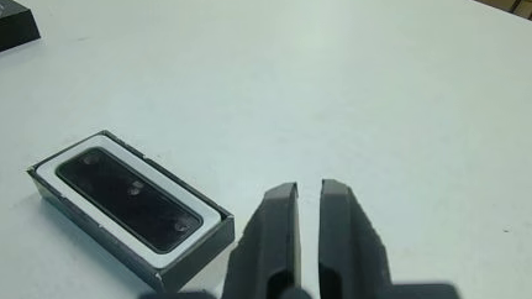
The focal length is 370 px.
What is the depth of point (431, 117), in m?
0.32
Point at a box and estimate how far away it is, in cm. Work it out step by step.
Location: (99, 240)
Endpoints: (99, 243), (162, 167)
Size in the image = √((162 - 99)² + (243 - 167)²) = 99 px
Physical size ≈ 5.2 cm
Distance from the camera = focal length × physical size / size in the image = 370 × 5.2 / 99 = 19.4 cm
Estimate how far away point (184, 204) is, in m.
0.20
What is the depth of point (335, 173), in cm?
25.8
